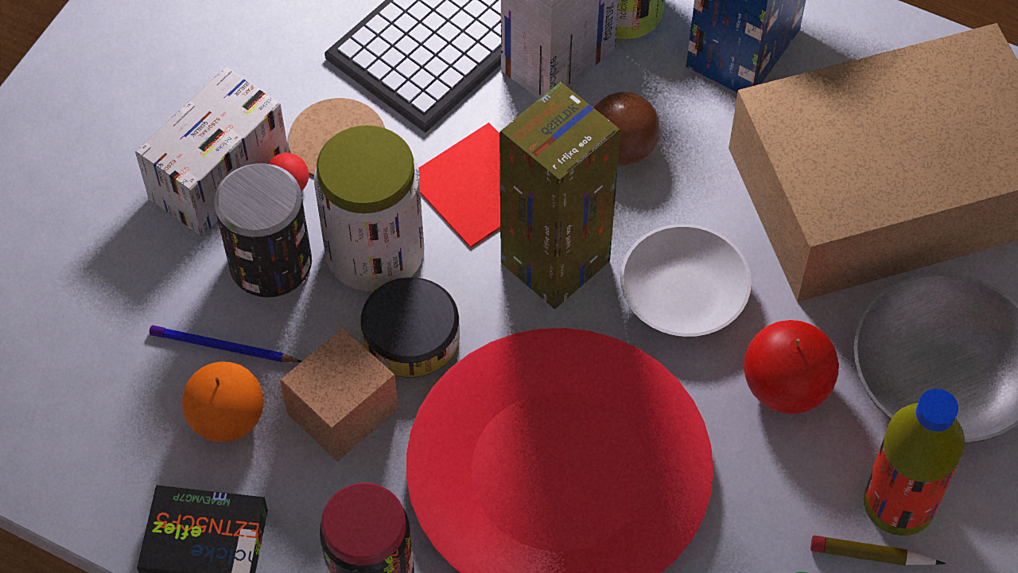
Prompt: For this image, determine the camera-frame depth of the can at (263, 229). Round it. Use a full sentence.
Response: Along the camera's viewing axis, the can at (263, 229) is 1.7 meters out.

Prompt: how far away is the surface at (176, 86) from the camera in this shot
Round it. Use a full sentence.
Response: The range from the camera to the surface at (176, 86) is 1.9 meters.

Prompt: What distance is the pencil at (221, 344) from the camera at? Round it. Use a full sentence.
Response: The z-distance from the camera to the pencil at (221, 344) is 1.7 meters.

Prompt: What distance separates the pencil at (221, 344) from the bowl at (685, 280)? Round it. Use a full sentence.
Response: The actual distance between the pencil at (221, 344) and the bowl at (685, 280) is close to 0.4 meters.

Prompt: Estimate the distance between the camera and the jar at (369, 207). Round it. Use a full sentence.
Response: The camera sees the jar at (369, 207) at a depth of 1.6 meters.

